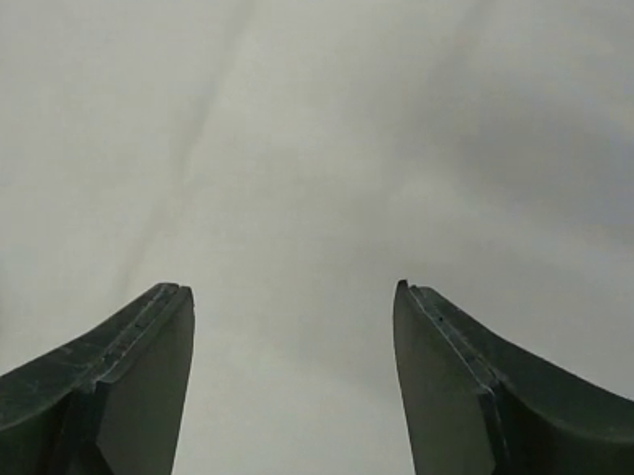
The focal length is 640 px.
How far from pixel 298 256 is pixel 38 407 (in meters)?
0.21

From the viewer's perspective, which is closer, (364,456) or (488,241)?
(488,241)

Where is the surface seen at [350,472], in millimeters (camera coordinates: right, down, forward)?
(16, 114, 315)

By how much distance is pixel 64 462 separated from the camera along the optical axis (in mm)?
72

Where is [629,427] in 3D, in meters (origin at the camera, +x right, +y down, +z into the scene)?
(0.032, 0.019, 0.067)

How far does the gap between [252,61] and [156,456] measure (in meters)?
0.19

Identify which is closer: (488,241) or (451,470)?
(451,470)

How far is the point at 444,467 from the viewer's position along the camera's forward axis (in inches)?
4.22

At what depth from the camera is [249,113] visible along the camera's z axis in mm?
273

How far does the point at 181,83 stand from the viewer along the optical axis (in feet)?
0.89

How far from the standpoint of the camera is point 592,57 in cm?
25.4

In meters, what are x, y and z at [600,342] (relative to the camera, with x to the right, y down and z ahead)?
(0.124, 0.046, 0.286)

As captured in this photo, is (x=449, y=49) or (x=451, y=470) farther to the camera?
(x=449, y=49)

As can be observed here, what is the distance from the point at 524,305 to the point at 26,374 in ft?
0.78

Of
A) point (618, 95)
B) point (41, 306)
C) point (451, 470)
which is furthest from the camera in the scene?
point (41, 306)

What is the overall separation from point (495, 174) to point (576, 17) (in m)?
0.07

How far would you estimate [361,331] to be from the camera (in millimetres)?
295

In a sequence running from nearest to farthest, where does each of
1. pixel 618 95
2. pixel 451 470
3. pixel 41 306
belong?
pixel 451 470 → pixel 618 95 → pixel 41 306

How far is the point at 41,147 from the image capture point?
286mm

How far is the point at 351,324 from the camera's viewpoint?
11.60 inches

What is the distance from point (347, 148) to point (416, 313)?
0.15 metres

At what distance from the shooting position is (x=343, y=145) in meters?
0.27

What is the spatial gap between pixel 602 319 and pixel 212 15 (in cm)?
21.2
